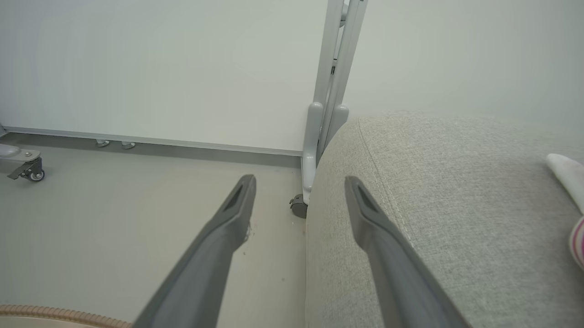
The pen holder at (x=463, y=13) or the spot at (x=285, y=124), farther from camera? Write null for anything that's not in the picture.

null

I need to know if the seat at (x=456, y=191) is closer than 12 centimeters to the camera. Write 1 for yes and 0 for no. Write null for anything that's not in the picture.

0

